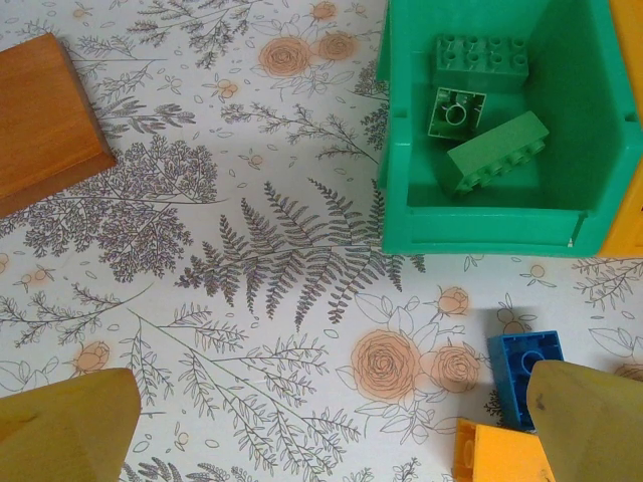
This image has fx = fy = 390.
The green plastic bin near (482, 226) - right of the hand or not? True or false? True
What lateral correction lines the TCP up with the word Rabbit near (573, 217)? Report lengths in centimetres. No word Rabbit visible
